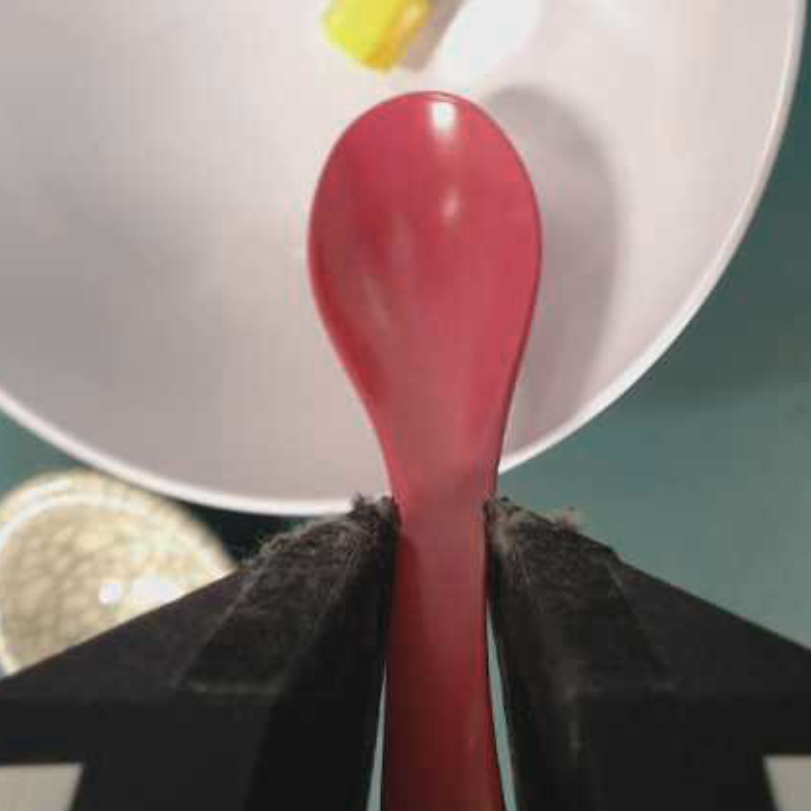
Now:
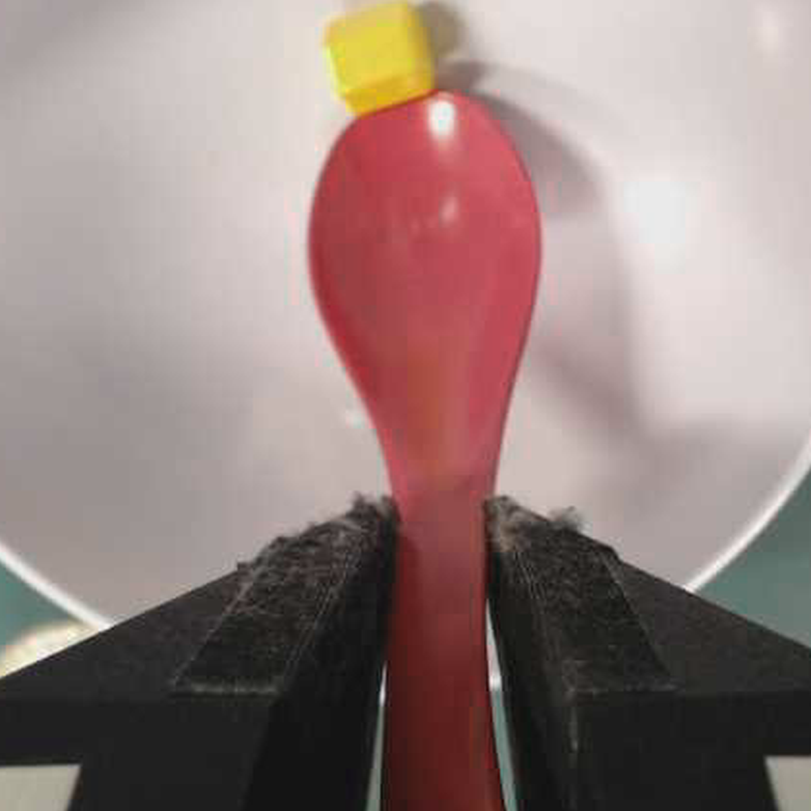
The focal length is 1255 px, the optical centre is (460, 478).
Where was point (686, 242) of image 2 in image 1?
[618, 74]
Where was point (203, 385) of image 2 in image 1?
[169, 227]
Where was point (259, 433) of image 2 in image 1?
[223, 273]
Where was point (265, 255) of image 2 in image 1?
[225, 102]
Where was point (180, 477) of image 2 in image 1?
[148, 313]
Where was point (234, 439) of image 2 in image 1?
[199, 278]
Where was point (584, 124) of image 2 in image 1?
out of view
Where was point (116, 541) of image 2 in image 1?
[88, 369]
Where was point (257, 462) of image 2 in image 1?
[222, 300]
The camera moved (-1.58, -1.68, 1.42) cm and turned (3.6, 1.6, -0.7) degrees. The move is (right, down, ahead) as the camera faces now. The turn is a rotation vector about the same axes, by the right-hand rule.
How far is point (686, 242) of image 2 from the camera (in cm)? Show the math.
Same point in image 1: (618, 74)
Lens distortion: small
Without the rotation = (618, 74) rotated by (-3.6, -1.6, 0.7) degrees = (584, 162)
Parallax in x = 584 - 686 = -102 px
Pixels from centre = 584 - 460 = 124 px
Depth = (focal length * move right - pixels from centre * move ahead) / parallax = (1255 * (-1.58) - 124 * 1.42) / (-102) = (-1982.9 - 176.08) / (-102) = -2158.98 / (-102) = 21.2 cm
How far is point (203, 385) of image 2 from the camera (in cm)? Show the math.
Same point in image 1: (169, 227)
Lens distortion: small
Without the rotation = (169, 227) rotated by (-3.6, -1.6, 0.7) degrees = (138, 303)
Parallax in y = 303 - 385 = -82 px
Pixels from centre = 303 - 478 = -175 px
Depth = (focal length * move down - pixels from centre * move ahead) / parallax = (1255 * (-1.68) - (-175) * 1.42) / (-82) = (-2108.4 - (-248.5)) / (-82) = -1859.9 / (-82) = 22.7 cm
